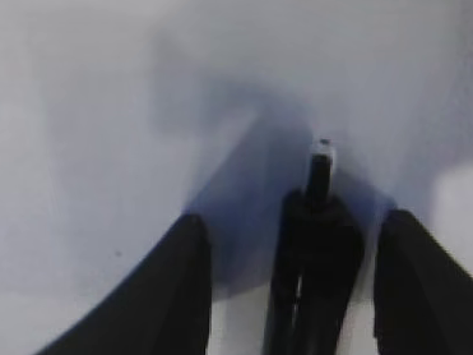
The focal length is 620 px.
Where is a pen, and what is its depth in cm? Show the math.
Location: (319, 252)
Edges: (272, 281), (350, 293)
Span in the image = √((350 - 272)² + (293 - 281)²) = 79 px
Actual span ≈ 1.5 cm
Depth = focal length × actual span / span in the image = 620 × 1.5 / 79 = 11.8 cm
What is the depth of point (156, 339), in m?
0.078
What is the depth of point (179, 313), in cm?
9.1
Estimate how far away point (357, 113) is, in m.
0.112
